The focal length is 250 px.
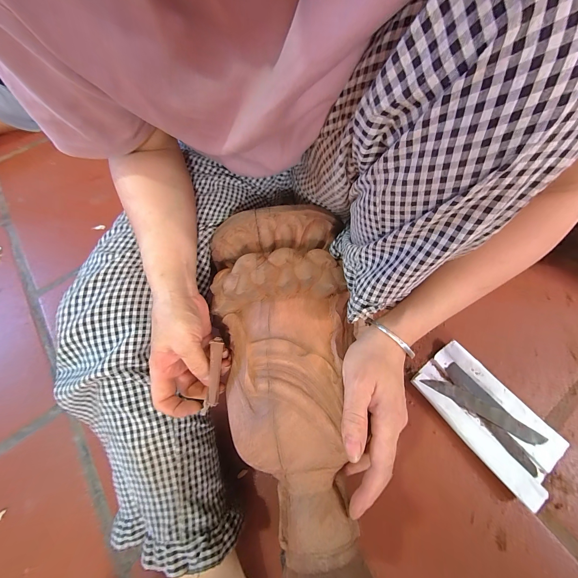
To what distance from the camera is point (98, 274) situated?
287 millimetres

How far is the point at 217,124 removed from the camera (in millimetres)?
209

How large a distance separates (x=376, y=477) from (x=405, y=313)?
0.140 metres

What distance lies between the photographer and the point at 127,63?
16.9 cm

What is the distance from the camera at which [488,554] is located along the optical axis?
1.108ft

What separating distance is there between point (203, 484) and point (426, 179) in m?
0.384

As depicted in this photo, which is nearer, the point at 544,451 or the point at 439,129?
the point at 439,129

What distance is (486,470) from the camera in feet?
1.217

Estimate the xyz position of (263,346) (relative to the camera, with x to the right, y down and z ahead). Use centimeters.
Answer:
(-2.6, 6.0, 26.1)

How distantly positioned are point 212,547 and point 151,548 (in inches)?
2.81

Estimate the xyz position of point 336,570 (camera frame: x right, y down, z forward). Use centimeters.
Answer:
(3.5, 20.7, 18.4)

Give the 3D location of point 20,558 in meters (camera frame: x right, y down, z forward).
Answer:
(-0.374, 0.376, 0.349)

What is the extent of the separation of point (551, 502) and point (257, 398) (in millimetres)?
467

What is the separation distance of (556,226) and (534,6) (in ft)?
0.665

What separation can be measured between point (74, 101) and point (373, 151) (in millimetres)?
243

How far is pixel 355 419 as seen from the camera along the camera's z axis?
0.209 meters

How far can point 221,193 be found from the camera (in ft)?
1.188

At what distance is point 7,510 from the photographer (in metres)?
0.375

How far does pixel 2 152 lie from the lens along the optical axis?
2.310 feet

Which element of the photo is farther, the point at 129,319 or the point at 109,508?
the point at 109,508

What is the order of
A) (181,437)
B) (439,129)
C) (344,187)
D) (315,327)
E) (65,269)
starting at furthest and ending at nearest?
(65,269) → (181,437) → (315,327) → (344,187) → (439,129)

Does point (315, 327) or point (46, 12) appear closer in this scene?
point (46, 12)

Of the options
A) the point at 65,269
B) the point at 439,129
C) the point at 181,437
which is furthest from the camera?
the point at 65,269
